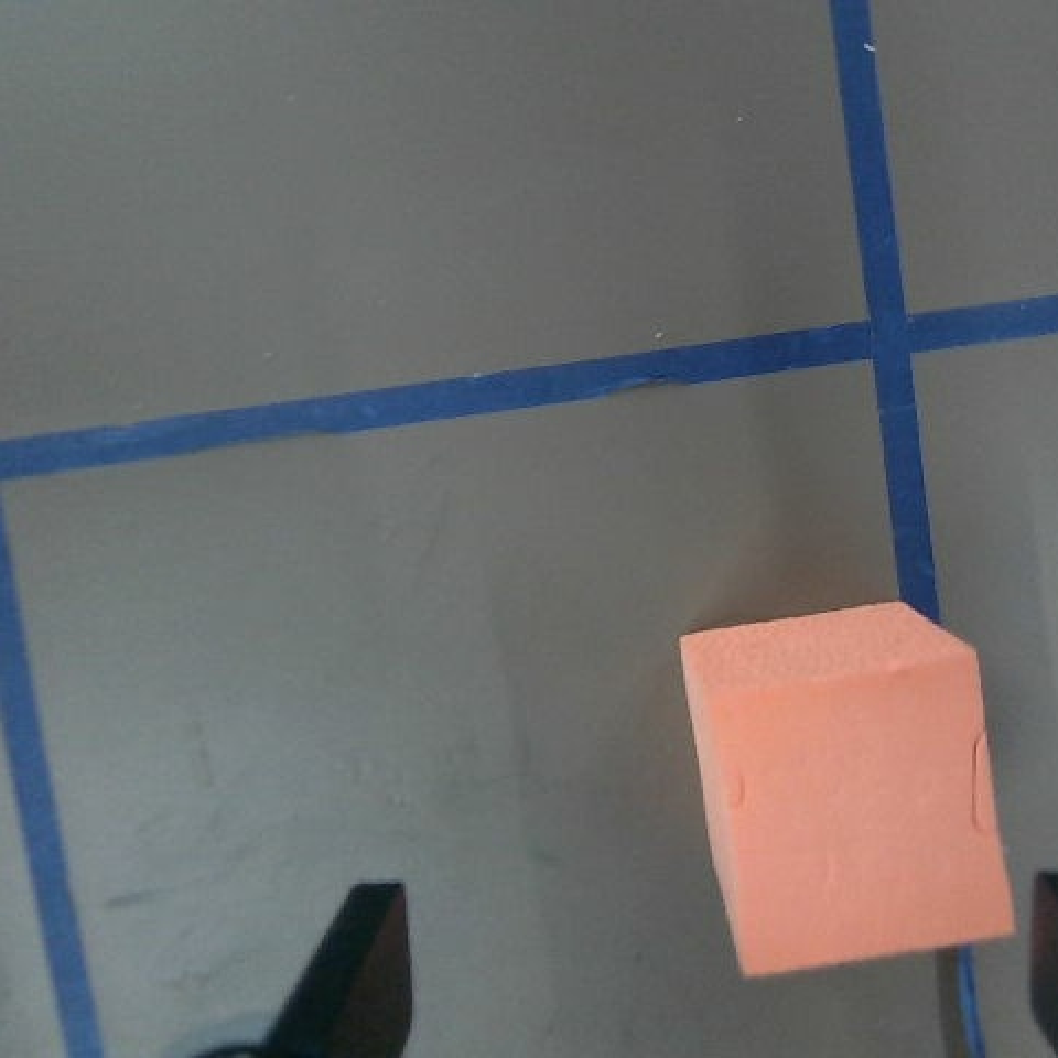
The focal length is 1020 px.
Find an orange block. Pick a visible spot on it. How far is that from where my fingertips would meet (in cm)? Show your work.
Where the fingertips would meet: pixel (713, 901), depth ≈ 16.0 cm
Orange block: pixel (836, 721), depth ≈ 20.9 cm
Forward = object depth − fingertip depth = 20.9 − 16.0 = 4.9 cm
Right of the fingertips ≈ 2.9 cm
Down from the fingertips ≈ -1.9 cm
Distance = √(forward² + right² + down²) = √(4.9² + 2.9² + (-1.9)²) = 6.0 cm
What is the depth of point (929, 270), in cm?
25.9
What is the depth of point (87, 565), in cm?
25.9
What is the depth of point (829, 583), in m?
0.266
